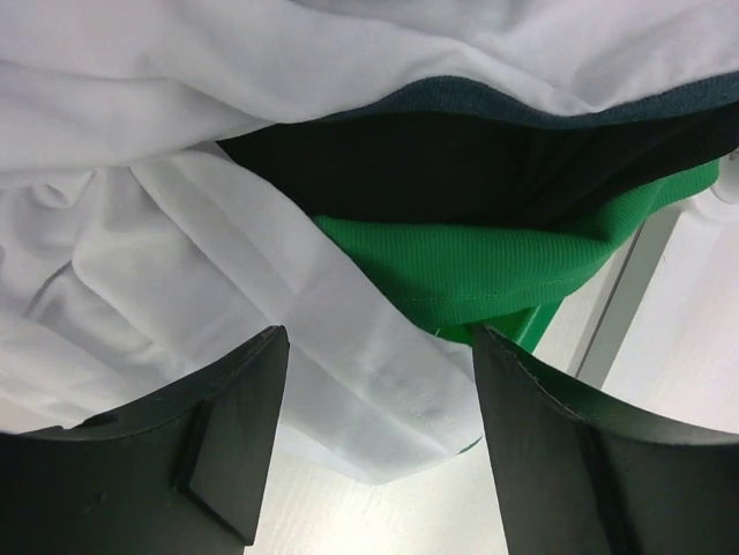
**Question:** Could you check which is nearer to the camera, the surface at x=64, y=283 or the surface at x=379, y=480?
**Answer:** surface at x=64, y=283

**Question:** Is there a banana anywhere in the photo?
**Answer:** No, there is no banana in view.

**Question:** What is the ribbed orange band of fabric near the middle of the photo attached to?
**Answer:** The ribbed band is green, not orange; it borders black fabric.

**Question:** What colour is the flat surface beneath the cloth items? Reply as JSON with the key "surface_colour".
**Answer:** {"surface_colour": "white"}

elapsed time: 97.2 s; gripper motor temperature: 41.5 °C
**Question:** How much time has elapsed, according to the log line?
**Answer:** 97.2 s

